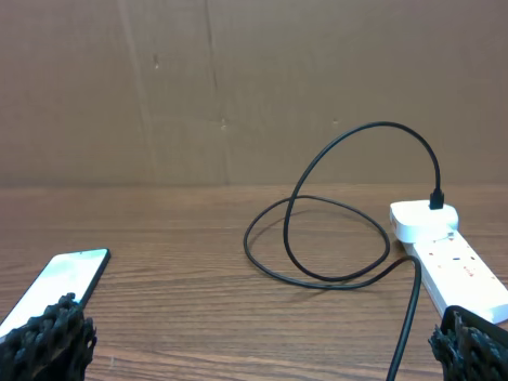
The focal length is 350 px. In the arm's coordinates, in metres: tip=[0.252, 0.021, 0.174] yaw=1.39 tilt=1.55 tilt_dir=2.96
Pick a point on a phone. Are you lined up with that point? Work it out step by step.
Phone: at (72, 272)
Spot straight below the gripper: below the image
Gap right in the image ≈ -0.254 m
Gap up in the image ≈ 0.271 m
Image right, in the arm's axes = (cos(yaw), sin(yaw)) = (cos(1.39), sin(1.39)) = (0.180, 0.984)
Image up, in the arm's axes = (-sin(yaw), cos(yaw)) = (-0.984, 0.180)
Move = gap right × image right + gap up × image up = -0.254 × (0.180, 0.984) + 0.271 × (-0.984, 0.180) = (-0.312, -0.201) m
Goal = tip + move = (0.252, 0.021) + (-0.312, -0.201) = (-0.060, -0.180) m
Length of the move = √((-0.312)² + (-0.201)²) = 0.371 m
Lined up (within 0.02 m)? 0.371 ≥ 0.02, so no
